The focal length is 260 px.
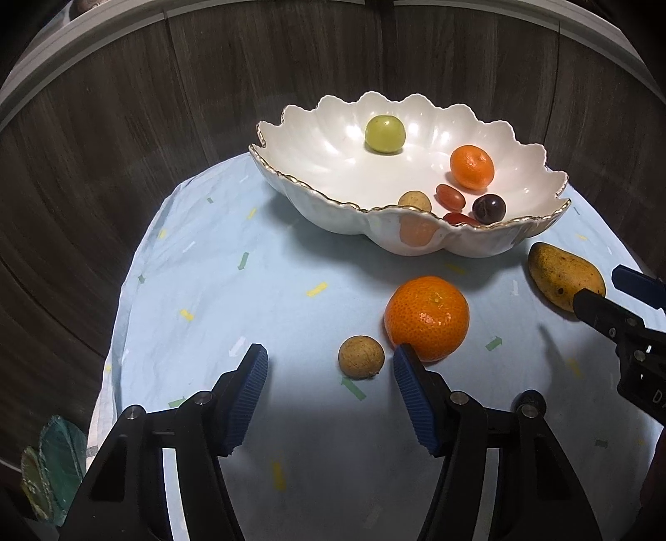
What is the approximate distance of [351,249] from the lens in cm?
18.3

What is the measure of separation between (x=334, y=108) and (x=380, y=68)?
1.137 ft

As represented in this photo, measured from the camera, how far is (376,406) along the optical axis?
0.115 metres

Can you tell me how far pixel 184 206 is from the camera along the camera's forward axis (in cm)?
24.1

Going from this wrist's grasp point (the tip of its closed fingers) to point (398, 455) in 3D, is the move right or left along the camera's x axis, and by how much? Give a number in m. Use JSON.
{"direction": "right", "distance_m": 0.033}

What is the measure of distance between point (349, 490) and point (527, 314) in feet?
0.501

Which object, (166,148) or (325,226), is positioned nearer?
(325,226)

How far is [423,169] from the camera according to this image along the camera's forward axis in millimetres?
242

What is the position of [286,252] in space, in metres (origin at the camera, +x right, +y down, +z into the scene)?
(-0.032, -0.022, 0.185)

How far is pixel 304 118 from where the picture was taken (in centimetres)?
23.9

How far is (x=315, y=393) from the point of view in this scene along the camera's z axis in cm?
12.2

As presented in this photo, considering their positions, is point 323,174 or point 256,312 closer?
point 256,312

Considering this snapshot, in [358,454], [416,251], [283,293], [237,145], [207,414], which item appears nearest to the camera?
[207,414]

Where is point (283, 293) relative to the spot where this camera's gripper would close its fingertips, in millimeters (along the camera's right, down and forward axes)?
(-29, -28, 32)

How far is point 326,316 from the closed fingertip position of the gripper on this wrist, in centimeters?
2.5

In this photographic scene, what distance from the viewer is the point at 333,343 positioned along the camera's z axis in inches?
5.47

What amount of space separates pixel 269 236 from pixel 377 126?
173 millimetres

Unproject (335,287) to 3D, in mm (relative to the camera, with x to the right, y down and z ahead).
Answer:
(4, 3, 162)

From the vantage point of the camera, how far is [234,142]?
1.154 ft

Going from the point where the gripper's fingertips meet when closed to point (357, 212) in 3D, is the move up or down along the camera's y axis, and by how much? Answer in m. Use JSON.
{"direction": "up", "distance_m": 0.069}

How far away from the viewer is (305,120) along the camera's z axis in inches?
9.45

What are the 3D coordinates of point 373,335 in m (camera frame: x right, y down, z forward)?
(0.024, 0.029, 0.140)

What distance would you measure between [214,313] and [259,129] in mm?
155

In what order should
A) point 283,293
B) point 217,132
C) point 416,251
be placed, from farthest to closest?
point 217,132
point 283,293
point 416,251

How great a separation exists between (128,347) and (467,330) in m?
0.217

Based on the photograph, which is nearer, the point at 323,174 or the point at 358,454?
the point at 358,454

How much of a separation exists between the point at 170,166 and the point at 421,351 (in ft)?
1.302
